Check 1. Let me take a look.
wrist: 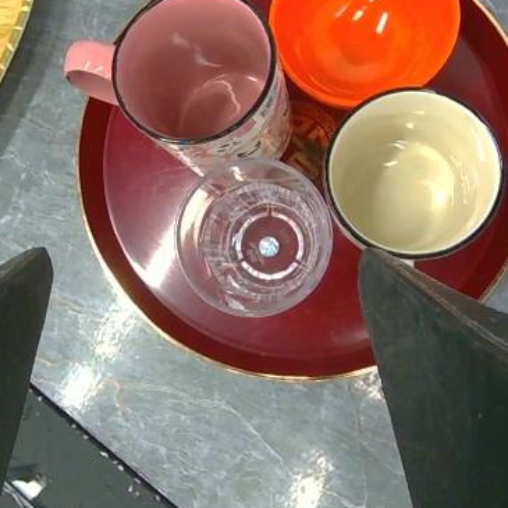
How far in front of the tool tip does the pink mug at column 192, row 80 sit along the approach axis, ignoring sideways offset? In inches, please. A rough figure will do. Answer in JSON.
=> {"result_in": 8}
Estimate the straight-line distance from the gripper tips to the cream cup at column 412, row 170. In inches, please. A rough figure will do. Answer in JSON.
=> {"result_in": 9}
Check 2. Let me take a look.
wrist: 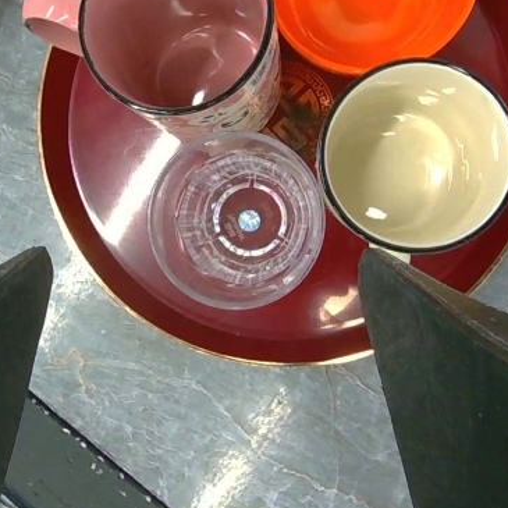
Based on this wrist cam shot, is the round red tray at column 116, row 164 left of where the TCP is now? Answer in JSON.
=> {"result": true}
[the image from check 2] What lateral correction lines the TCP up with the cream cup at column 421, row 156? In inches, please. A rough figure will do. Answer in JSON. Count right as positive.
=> {"right_in": 5}
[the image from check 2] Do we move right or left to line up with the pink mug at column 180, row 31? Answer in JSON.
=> {"result": "left"}
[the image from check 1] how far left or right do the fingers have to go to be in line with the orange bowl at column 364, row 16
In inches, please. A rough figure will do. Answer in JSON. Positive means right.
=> {"right_in": 4}
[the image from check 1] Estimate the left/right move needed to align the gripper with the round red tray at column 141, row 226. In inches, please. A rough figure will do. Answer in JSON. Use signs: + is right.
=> {"right_in": -2}
